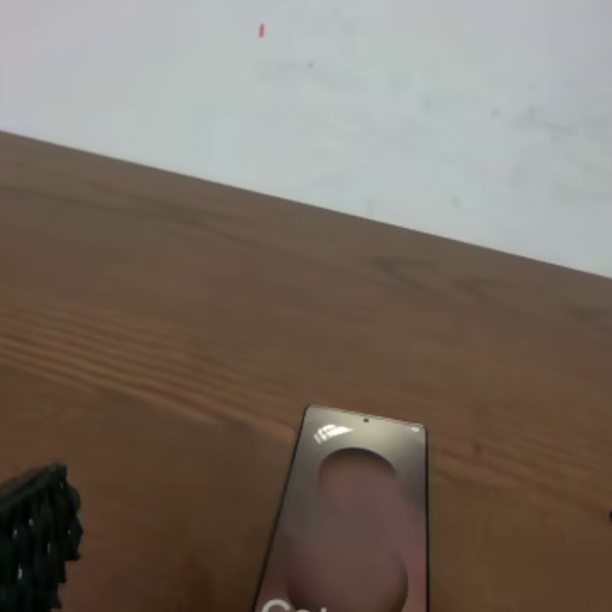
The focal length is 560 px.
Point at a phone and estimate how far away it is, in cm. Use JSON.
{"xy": [345, 558], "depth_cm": 26.2}
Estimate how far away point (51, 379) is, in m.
0.324
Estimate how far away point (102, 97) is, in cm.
59.2
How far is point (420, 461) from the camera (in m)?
0.314
